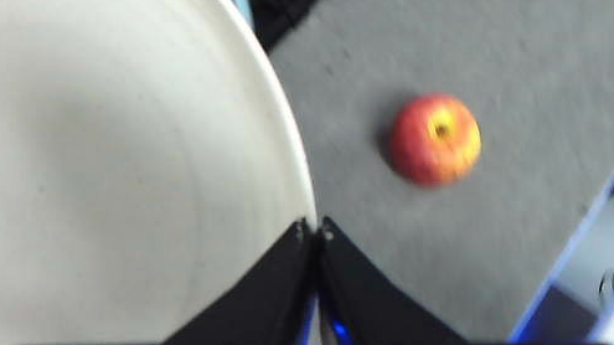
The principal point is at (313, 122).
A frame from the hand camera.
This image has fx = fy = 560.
Tell me the coordinates of the apple in the camera's frame of reference, where the axes are x right, y down, z forward, in m. (0.096, 0.013, 0.447)
